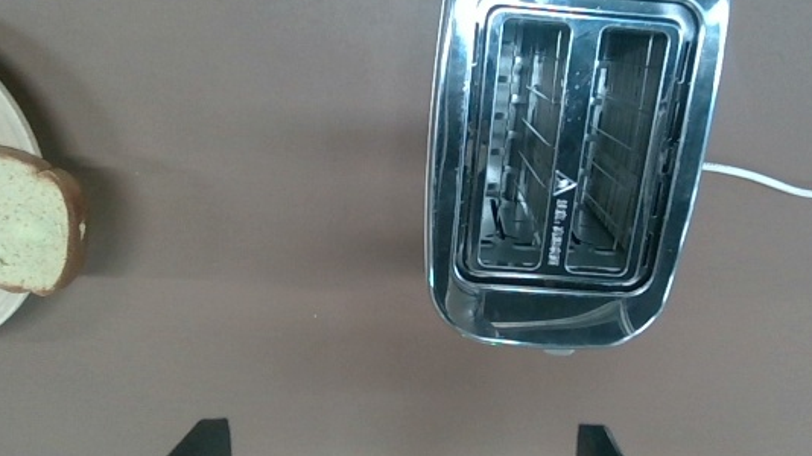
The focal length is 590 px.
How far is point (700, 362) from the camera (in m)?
0.575
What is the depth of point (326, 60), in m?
0.487
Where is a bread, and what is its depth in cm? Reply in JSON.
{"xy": [20, 205], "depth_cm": 45.7}
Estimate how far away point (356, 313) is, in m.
0.557
